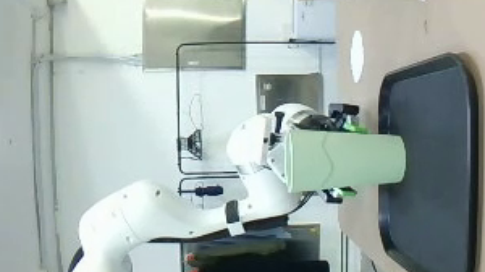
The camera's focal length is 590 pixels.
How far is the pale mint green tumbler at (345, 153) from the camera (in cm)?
77.6
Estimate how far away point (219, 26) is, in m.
4.353
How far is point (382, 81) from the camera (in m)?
0.823
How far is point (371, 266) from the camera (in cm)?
426.2
